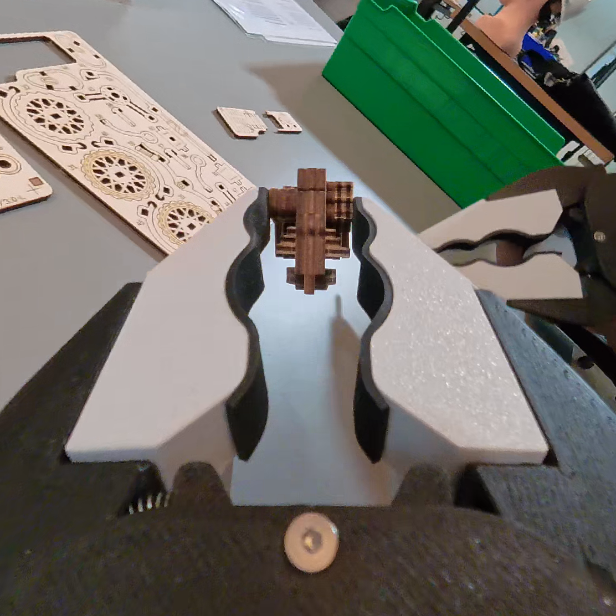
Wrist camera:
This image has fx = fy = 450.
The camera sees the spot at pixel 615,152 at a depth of 145.5 cm.
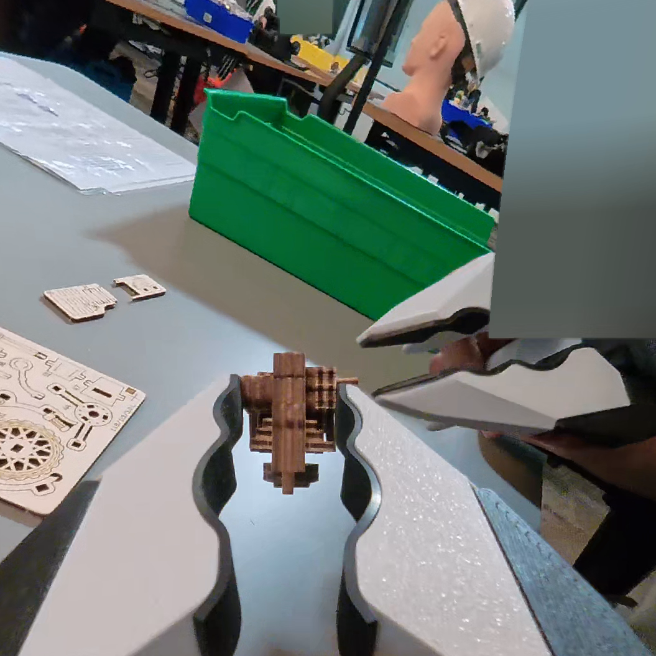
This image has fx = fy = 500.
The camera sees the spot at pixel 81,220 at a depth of 39.0 cm.
